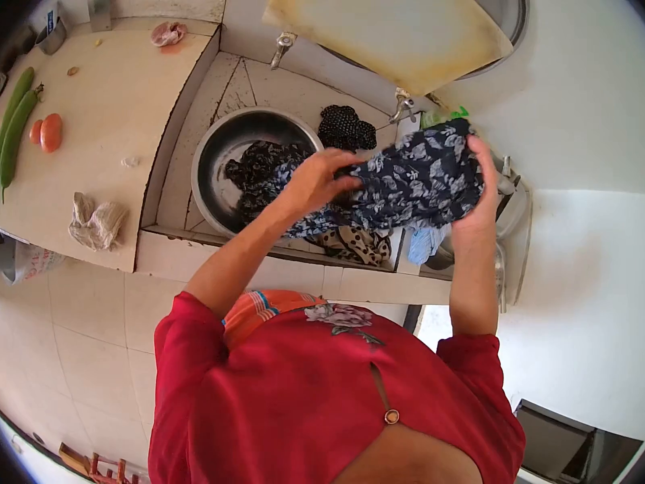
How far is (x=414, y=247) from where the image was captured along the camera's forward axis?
678mm

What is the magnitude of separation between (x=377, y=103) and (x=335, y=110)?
18.4 centimetres

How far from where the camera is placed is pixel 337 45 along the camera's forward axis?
401mm

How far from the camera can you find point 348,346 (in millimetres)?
222

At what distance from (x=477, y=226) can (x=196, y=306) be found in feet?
1.125

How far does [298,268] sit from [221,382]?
1.414 ft

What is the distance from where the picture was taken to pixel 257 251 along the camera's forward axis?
1.024ft

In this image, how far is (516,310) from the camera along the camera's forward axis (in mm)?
988

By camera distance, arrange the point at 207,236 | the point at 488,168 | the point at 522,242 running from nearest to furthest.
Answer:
the point at 488,168
the point at 207,236
the point at 522,242

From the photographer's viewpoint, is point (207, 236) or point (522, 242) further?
point (522, 242)

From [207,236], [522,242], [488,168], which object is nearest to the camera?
[488,168]

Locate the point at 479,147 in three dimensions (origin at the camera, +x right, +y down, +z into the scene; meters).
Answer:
(0.165, -0.102, 0.209)

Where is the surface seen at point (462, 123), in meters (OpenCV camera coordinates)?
(0.144, -0.125, 0.207)

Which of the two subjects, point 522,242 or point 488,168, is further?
point 522,242

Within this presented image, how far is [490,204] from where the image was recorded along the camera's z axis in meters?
0.225

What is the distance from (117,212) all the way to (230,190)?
0.320m

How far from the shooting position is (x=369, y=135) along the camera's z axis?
0.707m

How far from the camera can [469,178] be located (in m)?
0.213

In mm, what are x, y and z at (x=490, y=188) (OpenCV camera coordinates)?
(180, -58, 218)

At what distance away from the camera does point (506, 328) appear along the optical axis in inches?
38.25

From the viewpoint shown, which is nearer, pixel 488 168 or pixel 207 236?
pixel 488 168

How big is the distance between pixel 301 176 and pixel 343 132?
16.91 inches

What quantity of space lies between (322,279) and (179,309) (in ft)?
1.324
